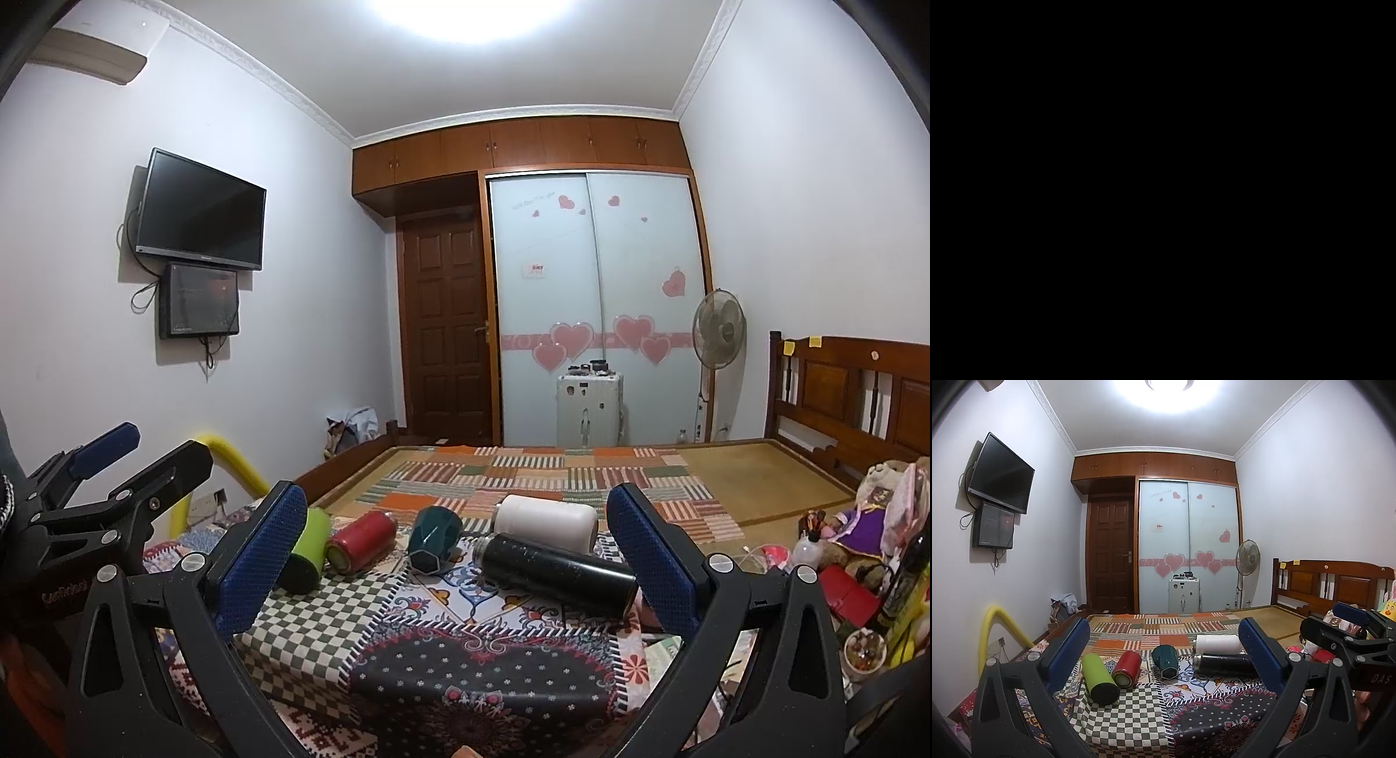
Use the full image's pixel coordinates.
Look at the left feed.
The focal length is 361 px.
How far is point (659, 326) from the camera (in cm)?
204.8
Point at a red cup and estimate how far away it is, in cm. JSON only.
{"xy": [362, 541], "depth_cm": 45.1}
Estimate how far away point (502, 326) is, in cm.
235.9
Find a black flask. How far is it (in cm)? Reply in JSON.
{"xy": [559, 575], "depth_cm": 34.5}
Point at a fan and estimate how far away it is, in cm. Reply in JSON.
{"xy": [719, 339], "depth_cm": 149.9}
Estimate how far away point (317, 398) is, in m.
2.11
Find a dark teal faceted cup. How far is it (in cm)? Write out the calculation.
Location: (434, 540)
Edge pixels: (410, 531), (455, 548)
Size in pixels = √((455 - 410)² + (548 - 531)²) = 48 px
Physical size ≈ 6.3 cm
Depth = focal length × physical size / size in pixels = 361 × 6.3 / 48 = 47.4 cm
